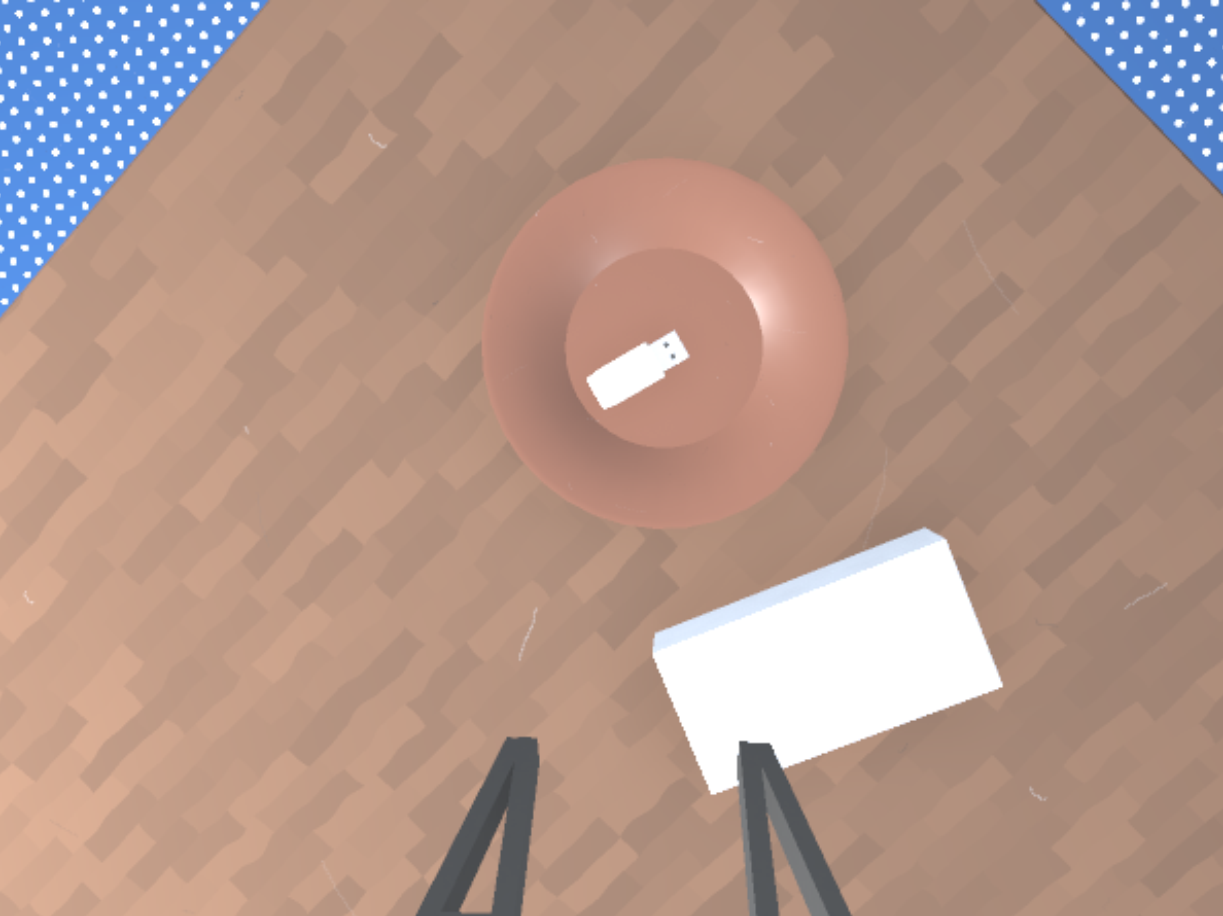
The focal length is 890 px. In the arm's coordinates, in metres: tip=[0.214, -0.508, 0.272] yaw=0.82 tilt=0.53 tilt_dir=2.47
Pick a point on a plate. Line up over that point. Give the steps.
Plate: at (649, 285)
Going straight down, the gripper lands at: (669, 511)
Gap right in the picture ~ -0.010 m
Gap up in the picture ~ 0.090 m
Picture right, in the arm's axes = (cos(yaw), sin(yaw)) = (cos(0.82), sin(0.82)) = (0.682, 0.731)
Picture up, in the arm's axes = (-sin(yaw), cos(yaw)) = (-0.731, 0.682)
Move = gap right * picture right + gap up * picture up = -0.010 * (0.682, 0.731) + 0.090 * (-0.731, 0.682) = (-0.073, 0.054) m
New position = tip + move = (0.214, -0.508) + (-0.073, 0.054) = (0.141, -0.454) m
Length of the move = sqrt((-0.073)**2 + 0.054**2) = 0.091 m
Already lined up (within 0.02 m)? 0.091 >= 0.02, so no
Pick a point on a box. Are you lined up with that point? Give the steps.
Box: at (826, 657)
Going straight down, the gripper lands at: (669, 511)
Gap right in the picture ~ 0.061 m
Gap up in the picture ~ -0.054 m
Picture right, in the arm's axes = (cos(yaw), sin(yaw)) = (cos(0.82), sin(0.82)) = (0.682, 0.731)
Picture up, in the arm's axes = (-sin(yaw), cos(yaw)) = (-0.731, 0.682)
Move = gap right * picture right + gap up * picture up = 0.061 * (0.682, 0.731) + (-0.054) * (-0.731, 0.682) = (0.081, 0.008) m
New position = tip + move = (0.214, -0.508) + (0.081, 0.008) = (0.295, -0.500) m
Length of the move = sqrt(0.081**2 + 0.008**2) = 0.081 m
Lined up (within 0.02 m)? 0.081 >= 0.02, so no
